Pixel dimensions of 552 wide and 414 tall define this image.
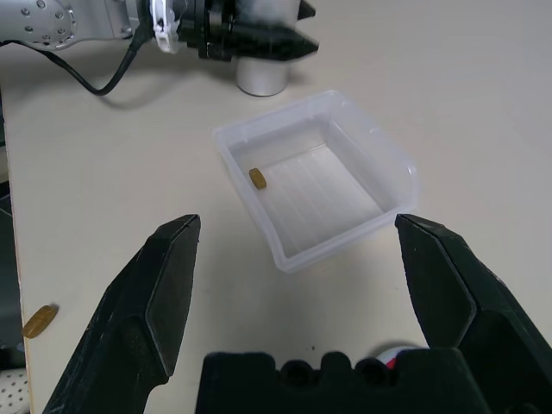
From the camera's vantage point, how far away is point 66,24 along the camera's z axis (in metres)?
0.251

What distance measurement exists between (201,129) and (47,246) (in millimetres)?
147

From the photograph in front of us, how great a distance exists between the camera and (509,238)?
0.220 meters

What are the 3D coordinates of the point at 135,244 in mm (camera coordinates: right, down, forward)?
(-89, 26, 228)

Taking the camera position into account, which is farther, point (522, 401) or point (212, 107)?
point (212, 107)

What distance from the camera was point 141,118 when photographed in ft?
1.002

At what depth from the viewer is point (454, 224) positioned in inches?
9.01

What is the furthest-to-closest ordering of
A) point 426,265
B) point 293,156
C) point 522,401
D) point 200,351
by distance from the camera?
point 293,156 → point 200,351 → point 426,265 → point 522,401

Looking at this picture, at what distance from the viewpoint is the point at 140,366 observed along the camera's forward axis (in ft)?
0.259

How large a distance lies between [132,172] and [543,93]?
1.222 ft

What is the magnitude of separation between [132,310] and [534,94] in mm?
384

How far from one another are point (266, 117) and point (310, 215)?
0.269 feet

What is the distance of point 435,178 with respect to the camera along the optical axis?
0.251m

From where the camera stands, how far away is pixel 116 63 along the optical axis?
1.144 feet

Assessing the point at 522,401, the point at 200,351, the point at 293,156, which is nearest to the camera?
the point at 522,401

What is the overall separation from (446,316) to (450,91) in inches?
11.75

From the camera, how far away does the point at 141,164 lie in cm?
27.2

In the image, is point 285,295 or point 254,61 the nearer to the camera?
point 285,295

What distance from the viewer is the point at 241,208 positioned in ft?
0.822

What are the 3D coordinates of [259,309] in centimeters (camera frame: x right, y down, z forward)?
(-0.5, 6.2, 20.4)

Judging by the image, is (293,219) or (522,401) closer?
(522,401)

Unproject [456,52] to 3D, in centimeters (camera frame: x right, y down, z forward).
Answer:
(20.3, -16.5, 35.9)

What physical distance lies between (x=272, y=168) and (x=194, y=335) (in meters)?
0.133
